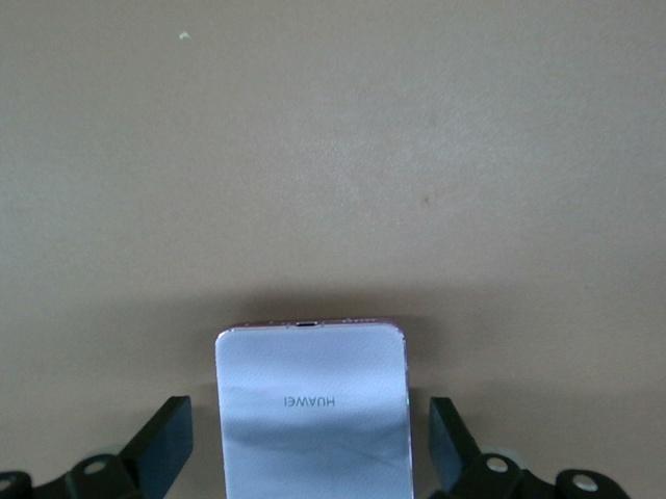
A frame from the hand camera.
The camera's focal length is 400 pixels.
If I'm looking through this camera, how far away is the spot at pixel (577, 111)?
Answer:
16.0 cm
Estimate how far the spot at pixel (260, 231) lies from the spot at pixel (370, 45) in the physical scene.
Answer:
8.9 cm
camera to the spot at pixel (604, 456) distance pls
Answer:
16.3 cm
